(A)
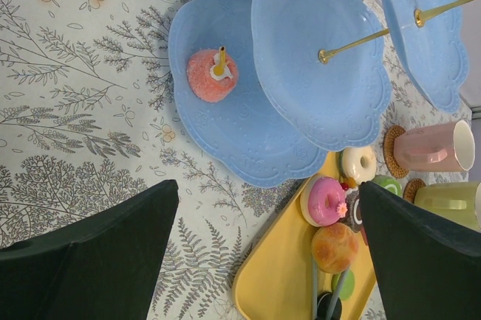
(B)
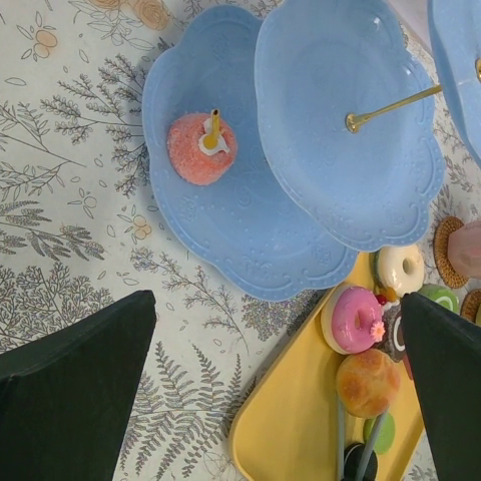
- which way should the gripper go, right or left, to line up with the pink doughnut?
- Right.
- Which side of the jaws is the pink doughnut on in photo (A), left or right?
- Right.
